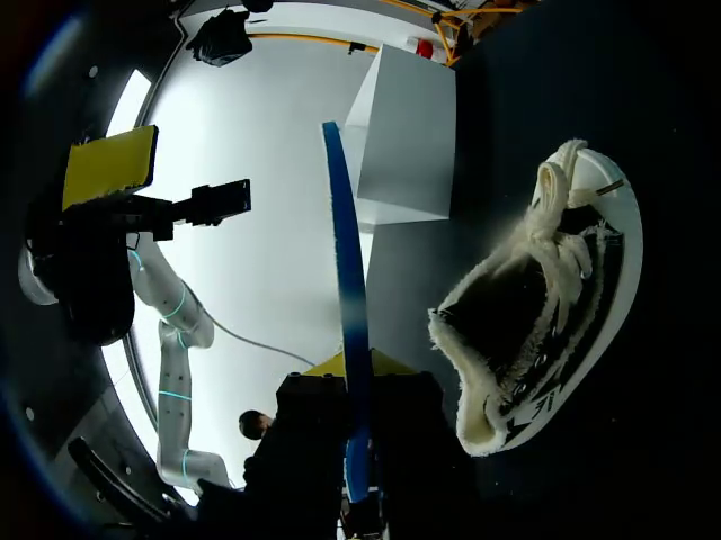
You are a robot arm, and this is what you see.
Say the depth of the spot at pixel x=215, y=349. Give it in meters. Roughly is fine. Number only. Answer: 1.4
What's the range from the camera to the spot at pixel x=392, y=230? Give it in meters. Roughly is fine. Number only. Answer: 0.5
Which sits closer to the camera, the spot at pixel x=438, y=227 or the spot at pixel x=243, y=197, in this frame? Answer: spot at pixel x=243, y=197
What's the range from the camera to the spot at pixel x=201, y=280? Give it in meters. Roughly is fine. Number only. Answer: 1.4
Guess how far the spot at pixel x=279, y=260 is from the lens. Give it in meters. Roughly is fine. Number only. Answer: 1.5
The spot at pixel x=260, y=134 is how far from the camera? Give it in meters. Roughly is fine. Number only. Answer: 1.3
